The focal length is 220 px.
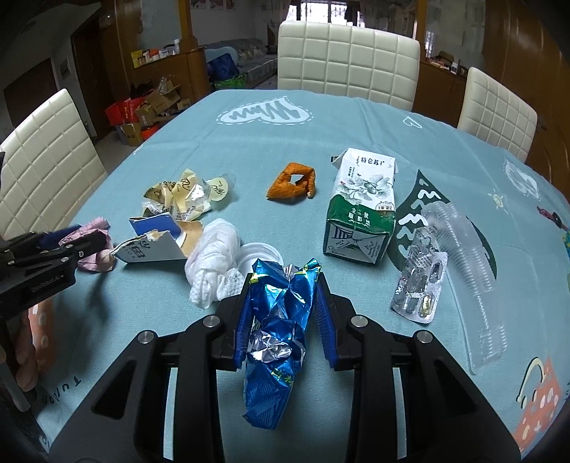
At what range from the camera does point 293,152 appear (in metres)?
0.263

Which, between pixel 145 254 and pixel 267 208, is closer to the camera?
pixel 145 254

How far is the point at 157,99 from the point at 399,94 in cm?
213.4

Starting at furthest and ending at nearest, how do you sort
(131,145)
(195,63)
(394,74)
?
(131,145) → (195,63) → (394,74)

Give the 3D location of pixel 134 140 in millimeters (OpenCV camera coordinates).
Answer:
(-1649, -972, 1866)

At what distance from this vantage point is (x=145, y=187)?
231 mm

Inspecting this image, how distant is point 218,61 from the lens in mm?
1947

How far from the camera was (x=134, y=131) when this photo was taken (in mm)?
1775

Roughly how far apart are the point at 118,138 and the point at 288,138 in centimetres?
316.5

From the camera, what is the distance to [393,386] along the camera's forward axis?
0.146ft

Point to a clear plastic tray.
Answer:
(470, 274)

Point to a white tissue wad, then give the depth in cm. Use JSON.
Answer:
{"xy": [214, 256], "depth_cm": 12.9}

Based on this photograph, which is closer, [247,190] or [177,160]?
[247,190]

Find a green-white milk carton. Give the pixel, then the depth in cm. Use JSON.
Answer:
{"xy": [362, 210], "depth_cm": 15.0}

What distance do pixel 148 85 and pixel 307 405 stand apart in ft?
8.664

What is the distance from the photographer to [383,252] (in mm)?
146

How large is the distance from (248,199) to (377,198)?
11.9 cm

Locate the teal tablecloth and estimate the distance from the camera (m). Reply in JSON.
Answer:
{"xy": [356, 125], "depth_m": 0.324}

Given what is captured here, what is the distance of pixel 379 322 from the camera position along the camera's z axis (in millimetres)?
134

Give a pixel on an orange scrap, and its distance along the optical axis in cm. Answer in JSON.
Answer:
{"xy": [294, 182], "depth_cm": 21.1}

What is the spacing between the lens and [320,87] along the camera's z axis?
0.516 m

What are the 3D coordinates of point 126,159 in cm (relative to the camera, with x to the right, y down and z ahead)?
(-26.5, -11.6, 28.6)

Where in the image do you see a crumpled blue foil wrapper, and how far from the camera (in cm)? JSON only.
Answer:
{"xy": [278, 321], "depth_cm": 8.9}
